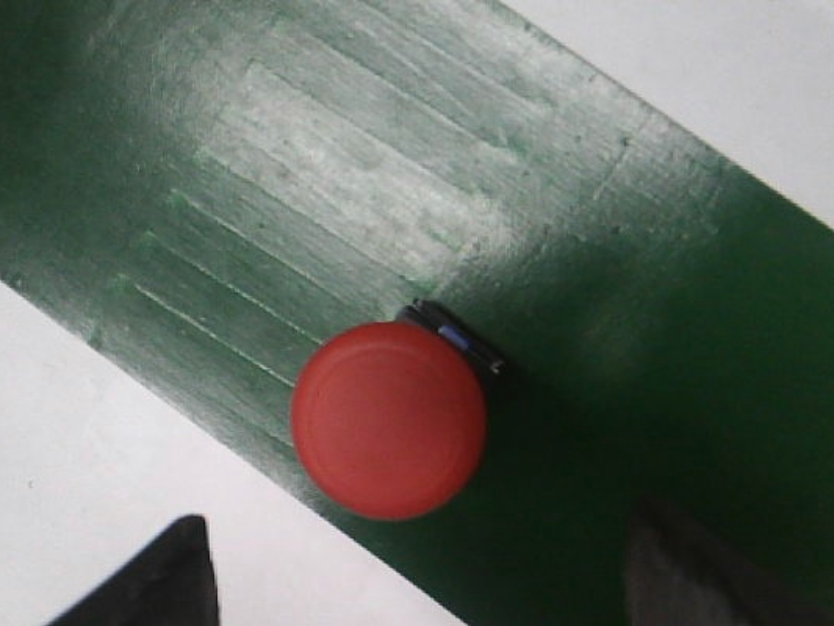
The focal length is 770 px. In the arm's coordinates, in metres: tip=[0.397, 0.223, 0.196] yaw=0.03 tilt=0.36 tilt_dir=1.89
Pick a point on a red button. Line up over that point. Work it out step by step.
Red button: pixel (388, 399)
Going straight down, the gripper lands at: (447, 521)
Offset right in the image ≈ -0.010 m
Offset up in the image ≈ 0.023 m
Image right, in the arm's axes = (cos(yaw), sin(yaw)) = (cos(0.03), sin(0.03)) = (1.000, 0.030)
Image up, in the arm's axes = (-sin(yaw), cos(yaw)) = (-0.030, 1.000)
Move = offset right × image right + offset up × image up = -0.010 × (1.000, 0.030) + 0.023 × (-0.030, 1.000) = (-0.011, 0.023) m
New position = tip + move = (0.397, 0.223) + (-0.011, 0.023) = (0.386, 0.246) m
Length of the move = √((-0.011)² + 0.023²) = 0.025 m
Already lined up (within 0.02 m)? 0.025 ≥ 0.02, so no
